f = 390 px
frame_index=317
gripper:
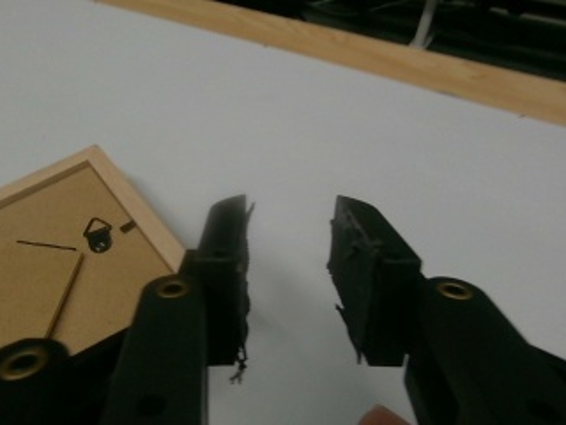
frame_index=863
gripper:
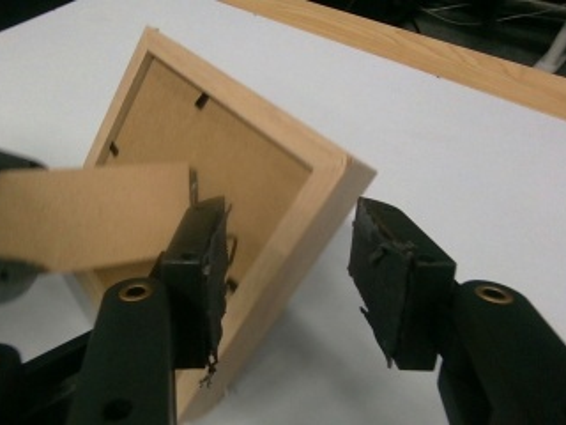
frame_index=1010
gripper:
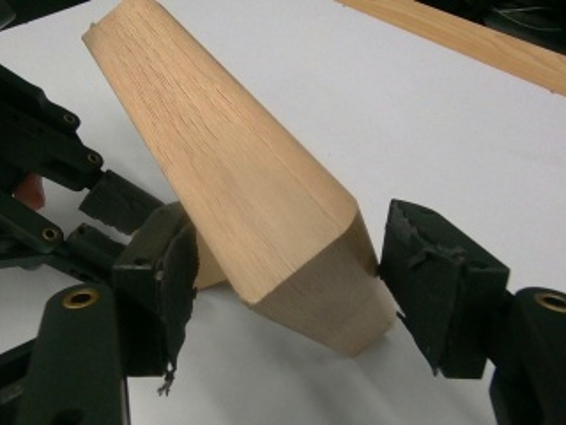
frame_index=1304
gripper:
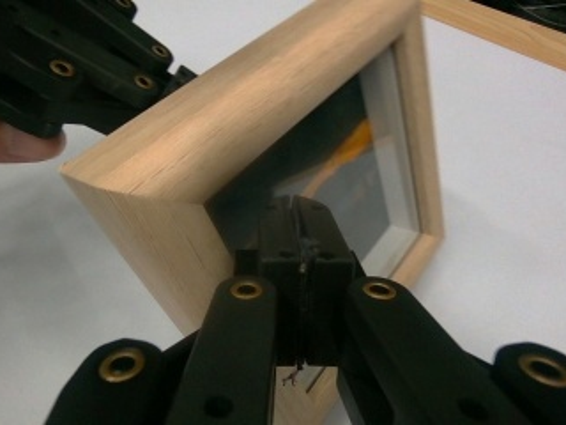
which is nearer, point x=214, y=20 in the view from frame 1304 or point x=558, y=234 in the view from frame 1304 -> point x=558, y=234 in the view from frame 1304
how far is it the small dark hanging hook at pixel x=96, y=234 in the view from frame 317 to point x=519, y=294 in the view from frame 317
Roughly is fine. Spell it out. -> nineteen centimetres
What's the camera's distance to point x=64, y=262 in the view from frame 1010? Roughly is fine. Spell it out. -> fourteen centimetres
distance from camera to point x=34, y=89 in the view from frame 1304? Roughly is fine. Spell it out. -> nine centimetres
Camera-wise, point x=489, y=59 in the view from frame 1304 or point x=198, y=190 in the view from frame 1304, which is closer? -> point x=198, y=190 in the view from frame 1304
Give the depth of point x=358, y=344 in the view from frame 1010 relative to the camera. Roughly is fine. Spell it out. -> sixteen centimetres
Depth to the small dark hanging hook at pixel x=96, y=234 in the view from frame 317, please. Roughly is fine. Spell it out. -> sixteen centimetres
